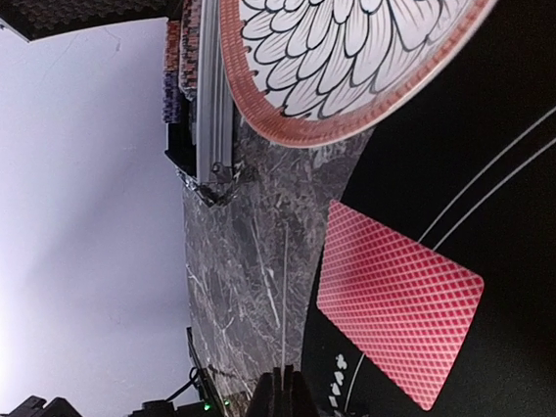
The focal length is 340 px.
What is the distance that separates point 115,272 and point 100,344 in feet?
0.605

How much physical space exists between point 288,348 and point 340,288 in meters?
0.095

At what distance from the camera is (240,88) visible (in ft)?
0.559

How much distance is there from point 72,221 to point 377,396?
575mm

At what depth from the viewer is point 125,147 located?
0.535 meters

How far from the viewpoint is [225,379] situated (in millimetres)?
422

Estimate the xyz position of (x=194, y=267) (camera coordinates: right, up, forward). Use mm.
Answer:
(-134, -95, 521)

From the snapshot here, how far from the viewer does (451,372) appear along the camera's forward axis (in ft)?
0.327

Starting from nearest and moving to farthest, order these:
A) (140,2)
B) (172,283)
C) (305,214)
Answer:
(305,214)
(140,2)
(172,283)

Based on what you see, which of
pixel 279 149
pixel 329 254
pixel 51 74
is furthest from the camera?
pixel 51 74

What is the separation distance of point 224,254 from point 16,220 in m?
0.436

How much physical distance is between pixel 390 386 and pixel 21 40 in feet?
2.145

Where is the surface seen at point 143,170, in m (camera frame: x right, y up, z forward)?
(-0.238, 0.067, 0.560)

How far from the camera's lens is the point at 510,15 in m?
0.069

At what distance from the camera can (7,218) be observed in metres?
0.468

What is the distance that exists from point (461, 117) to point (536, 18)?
4.0 centimetres

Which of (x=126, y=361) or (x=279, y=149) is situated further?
(x=126, y=361)

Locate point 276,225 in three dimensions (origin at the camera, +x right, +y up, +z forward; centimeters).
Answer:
(-0.1, -1.2, 22.7)

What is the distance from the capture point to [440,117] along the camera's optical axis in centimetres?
10.0

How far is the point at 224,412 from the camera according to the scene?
457 millimetres

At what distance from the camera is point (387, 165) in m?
0.126

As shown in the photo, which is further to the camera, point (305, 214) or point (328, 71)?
point (305, 214)

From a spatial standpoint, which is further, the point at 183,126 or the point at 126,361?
the point at 126,361
